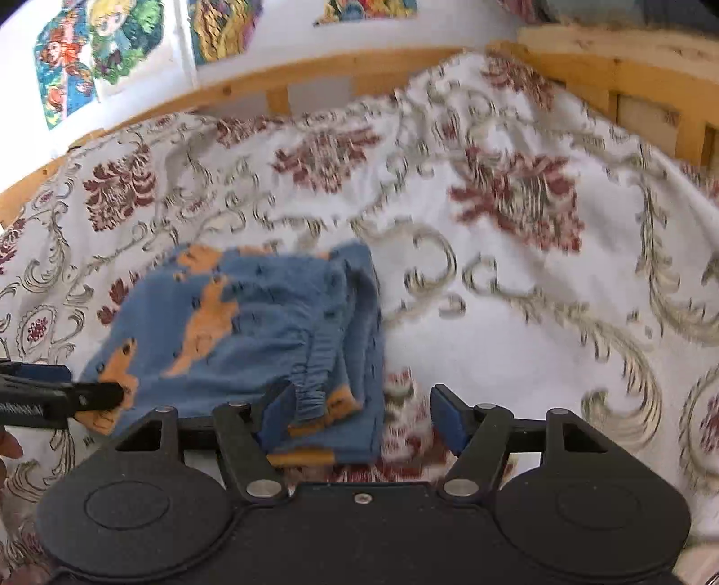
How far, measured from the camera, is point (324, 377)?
163mm

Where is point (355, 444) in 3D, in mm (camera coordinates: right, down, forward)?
(-4, 65, 156)

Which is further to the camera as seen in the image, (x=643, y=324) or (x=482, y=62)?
(x=482, y=62)

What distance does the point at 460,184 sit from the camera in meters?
0.331

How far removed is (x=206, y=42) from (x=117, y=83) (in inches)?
11.07

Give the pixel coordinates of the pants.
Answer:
(252, 333)

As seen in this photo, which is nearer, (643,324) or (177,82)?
(643,324)

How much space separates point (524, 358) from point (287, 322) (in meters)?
0.138

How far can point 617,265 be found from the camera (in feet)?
0.666

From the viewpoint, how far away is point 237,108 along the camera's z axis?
62.2 cm

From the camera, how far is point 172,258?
272 millimetres

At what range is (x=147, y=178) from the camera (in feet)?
1.522

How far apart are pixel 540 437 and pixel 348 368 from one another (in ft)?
0.379

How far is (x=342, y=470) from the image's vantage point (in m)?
0.156

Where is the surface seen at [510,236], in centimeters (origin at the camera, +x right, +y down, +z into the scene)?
(12.3, -6.2, 25.9)

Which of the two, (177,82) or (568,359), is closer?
(568,359)

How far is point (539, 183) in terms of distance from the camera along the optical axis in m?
0.280

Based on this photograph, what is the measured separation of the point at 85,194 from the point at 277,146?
35.7 cm
